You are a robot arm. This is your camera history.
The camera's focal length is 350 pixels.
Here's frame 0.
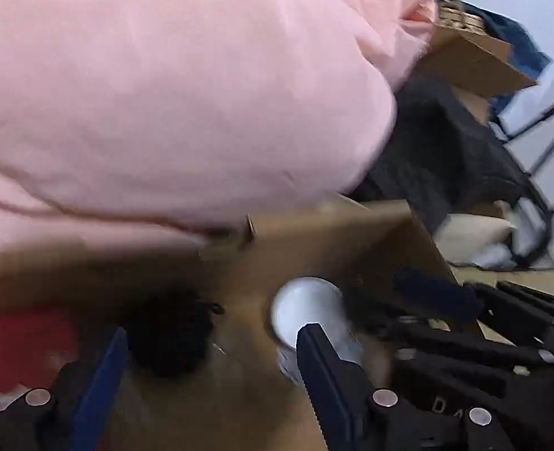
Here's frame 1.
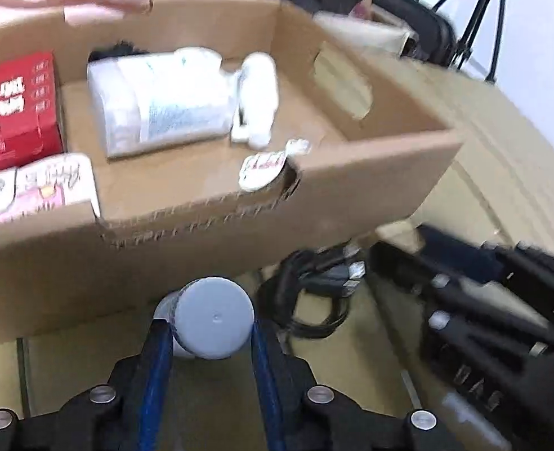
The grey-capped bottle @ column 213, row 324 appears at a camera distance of 4 inches.
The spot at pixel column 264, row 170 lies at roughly 8 inches from the camera.
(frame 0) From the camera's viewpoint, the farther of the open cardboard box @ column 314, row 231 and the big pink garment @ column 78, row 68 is the open cardboard box.
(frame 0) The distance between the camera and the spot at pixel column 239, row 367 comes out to 7 inches.
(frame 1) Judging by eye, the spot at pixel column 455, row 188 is 11 inches from the camera.
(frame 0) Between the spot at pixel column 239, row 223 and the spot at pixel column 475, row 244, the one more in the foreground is the spot at pixel column 239, row 223.
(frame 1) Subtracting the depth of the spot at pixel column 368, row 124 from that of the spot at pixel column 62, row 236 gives -6 inches.
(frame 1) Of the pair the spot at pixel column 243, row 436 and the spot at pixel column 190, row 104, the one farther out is the spot at pixel column 190, row 104.
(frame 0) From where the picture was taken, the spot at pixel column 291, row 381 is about 7 inches away.
